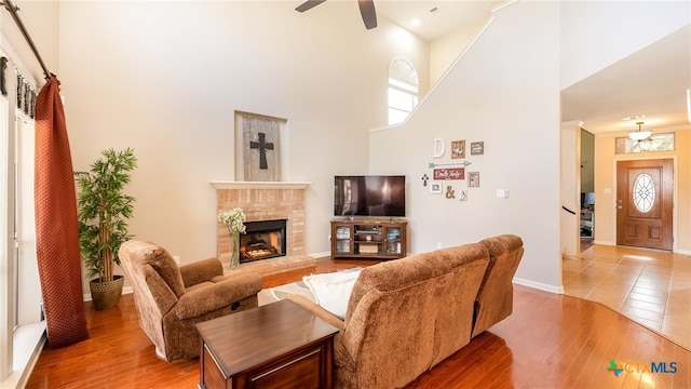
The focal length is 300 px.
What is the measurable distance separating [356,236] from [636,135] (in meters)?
5.70

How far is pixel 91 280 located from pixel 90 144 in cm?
167

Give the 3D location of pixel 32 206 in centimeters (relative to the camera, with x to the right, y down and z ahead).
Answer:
(-297, 12, 284)

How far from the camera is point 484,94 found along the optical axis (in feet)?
15.4

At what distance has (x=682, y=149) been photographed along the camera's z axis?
6.16 metres

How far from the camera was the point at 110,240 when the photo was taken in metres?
3.40

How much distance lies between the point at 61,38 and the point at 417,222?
5.75 metres

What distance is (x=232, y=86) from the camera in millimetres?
4773

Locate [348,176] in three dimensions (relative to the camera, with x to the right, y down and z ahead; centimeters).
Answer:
(5, -35, 590)

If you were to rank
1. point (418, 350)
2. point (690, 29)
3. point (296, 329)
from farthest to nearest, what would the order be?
point (690, 29)
point (418, 350)
point (296, 329)

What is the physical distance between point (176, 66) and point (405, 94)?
203 inches

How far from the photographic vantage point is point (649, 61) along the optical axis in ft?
10.1

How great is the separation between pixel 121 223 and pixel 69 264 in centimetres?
86

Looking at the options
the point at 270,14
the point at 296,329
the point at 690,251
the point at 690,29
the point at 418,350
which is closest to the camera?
the point at 296,329

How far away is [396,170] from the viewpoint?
6094 mm

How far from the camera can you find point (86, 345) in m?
2.64

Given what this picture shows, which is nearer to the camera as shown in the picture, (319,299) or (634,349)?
(319,299)

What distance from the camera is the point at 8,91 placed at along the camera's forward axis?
2027 millimetres

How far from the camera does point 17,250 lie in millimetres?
2727

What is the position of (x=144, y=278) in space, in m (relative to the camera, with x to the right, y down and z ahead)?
(-1.42, 0.59, 2.12)

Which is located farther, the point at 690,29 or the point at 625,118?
the point at 625,118

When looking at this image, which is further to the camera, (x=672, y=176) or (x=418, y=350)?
(x=672, y=176)

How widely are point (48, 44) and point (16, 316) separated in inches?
107
